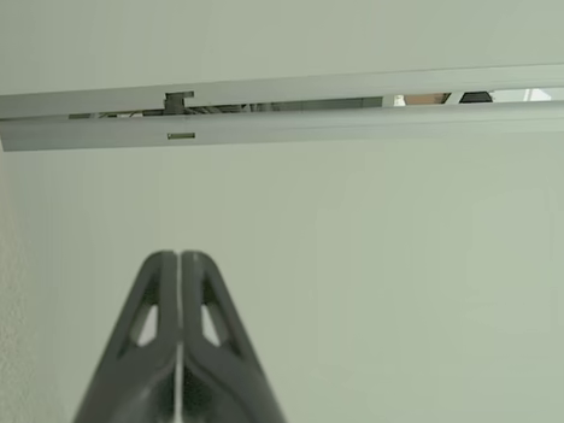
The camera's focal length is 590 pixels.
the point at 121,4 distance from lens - 668 mm.
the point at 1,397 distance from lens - 365 mm.
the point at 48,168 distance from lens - 749 mm.
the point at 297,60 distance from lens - 731 mm.
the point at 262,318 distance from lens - 910 mm.
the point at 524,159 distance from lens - 842 mm.
